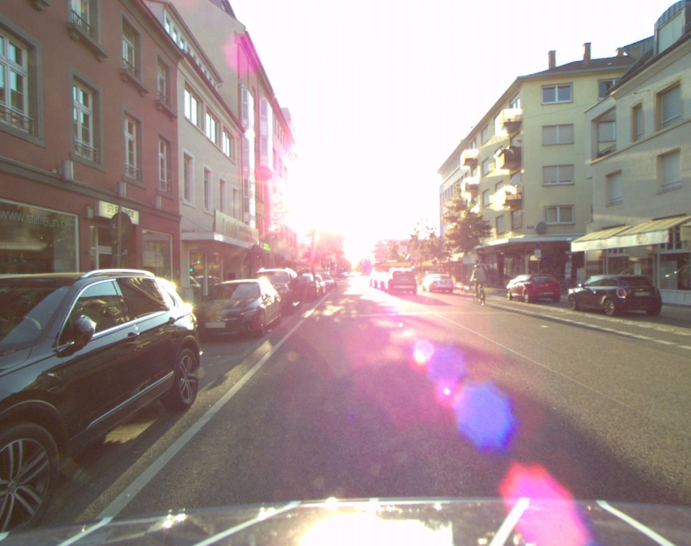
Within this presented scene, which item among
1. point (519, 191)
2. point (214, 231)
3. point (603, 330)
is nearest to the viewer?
point (603, 330)

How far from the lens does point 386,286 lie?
31.4 meters

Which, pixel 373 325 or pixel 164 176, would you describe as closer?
pixel 373 325

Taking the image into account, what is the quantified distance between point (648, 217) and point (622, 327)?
394 inches

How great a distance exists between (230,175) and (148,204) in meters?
10.3

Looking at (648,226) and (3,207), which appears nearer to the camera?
(3,207)

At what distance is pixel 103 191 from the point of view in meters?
12.3

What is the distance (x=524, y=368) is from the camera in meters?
7.08

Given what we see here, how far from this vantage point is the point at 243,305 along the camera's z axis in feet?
37.2

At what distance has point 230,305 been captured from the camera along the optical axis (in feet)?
37.4

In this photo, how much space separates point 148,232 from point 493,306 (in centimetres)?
1372

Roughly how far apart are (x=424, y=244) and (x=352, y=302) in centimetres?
3503

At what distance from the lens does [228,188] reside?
2414 centimetres

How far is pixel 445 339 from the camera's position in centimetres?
1011

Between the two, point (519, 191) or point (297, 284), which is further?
point (519, 191)

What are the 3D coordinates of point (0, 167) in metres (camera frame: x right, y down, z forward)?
(-6.31, -1.93, 8.67)

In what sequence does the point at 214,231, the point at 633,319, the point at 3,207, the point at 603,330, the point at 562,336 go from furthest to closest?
the point at 214,231 > the point at 633,319 > the point at 603,330 > the point at 562,336 > the point at 3,207

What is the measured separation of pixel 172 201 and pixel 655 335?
1591cm

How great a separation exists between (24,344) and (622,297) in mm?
15642

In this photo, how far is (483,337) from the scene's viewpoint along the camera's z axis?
10154 mm

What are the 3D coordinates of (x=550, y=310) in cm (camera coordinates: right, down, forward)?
(847, 154, 1756)

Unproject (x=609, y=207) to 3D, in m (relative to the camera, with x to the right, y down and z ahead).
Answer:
(13.90, -3.43, 22.35)

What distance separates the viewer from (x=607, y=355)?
26.5ft
